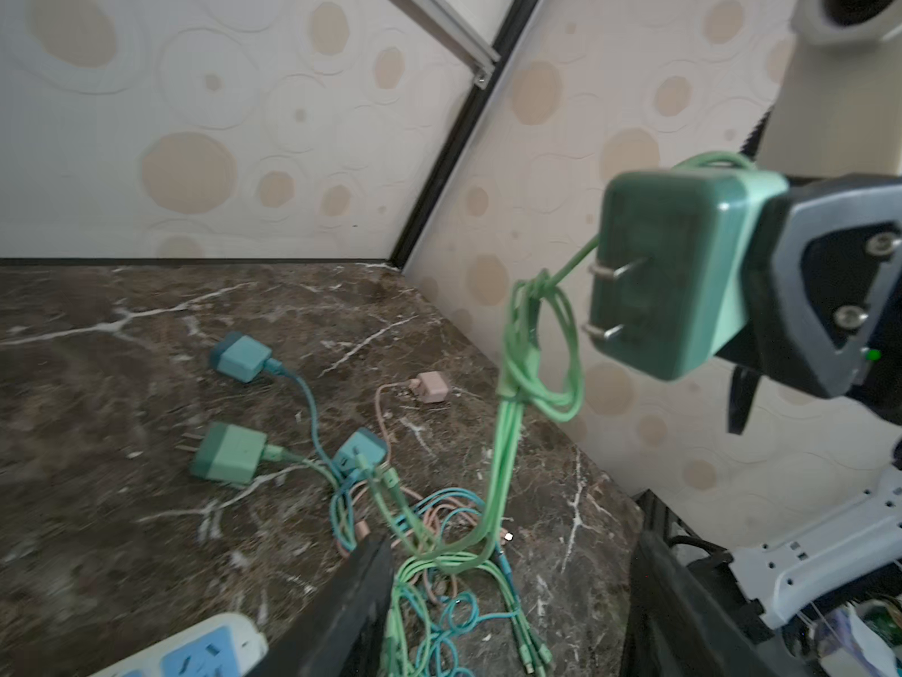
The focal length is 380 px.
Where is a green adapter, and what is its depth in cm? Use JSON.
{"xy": [677, 218], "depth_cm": 7.5}
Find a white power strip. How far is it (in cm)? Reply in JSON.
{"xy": [220, 647], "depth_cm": 24.0}
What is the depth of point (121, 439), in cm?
31.7
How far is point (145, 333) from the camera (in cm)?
39.7
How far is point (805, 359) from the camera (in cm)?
10.7
